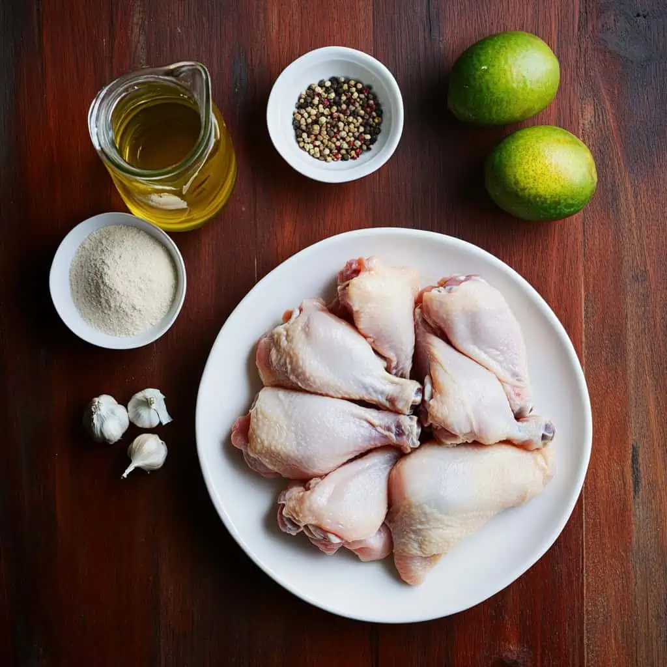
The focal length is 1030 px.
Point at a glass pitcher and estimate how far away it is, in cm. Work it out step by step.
Position in the image: (165, 144)
Edge pixels: (133, 73), (198, 226)
Size in pixels = sqrt((198 - 133)^2 + (226 - 73)^2) = 166 px
Real size: about 10.3 cm
Depth = focal length * real size / size in pixels = 1030 * 10.3 / 166 = 63.9 cm
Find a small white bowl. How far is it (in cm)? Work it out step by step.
Position in the image: (66, 292)
Edge pixels: (67, 234), (158, 337)
Size in pixels = sqrt((158 - 67)^2 + (337 - 234)^2) = 137 px
Real size: about 8.9 cm
Depth = focal length * real size / size in pixels = 1030 * 8.9 / 137 = 66.9 cm
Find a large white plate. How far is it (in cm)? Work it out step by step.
Position in the image: (342, 567)
Edge pixels: (223, 327), (548, 546)
Size in pixels = sqrt((548 - 223)^2 + (546 - 327)^2) = 392 px
Real size: about 25.6 cm
Depth = focal length * real size / size in pixels = 1030 * 25.6 / 392 = 67.3 cm
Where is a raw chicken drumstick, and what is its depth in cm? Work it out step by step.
Position in the image: (314, 434)
Edge pixels: (231, 436), (418, 429)
Size in pixels = sqrt((418 - 231)^2 + (436 - 429)^2) = 187 px
Real size: about 11.7 cm
Depth = focal length * real size / size in pixels = 1030 * 11.7 / 187 = 64.4 cm
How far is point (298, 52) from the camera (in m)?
0.70
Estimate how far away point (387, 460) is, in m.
0.66
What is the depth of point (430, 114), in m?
0.70
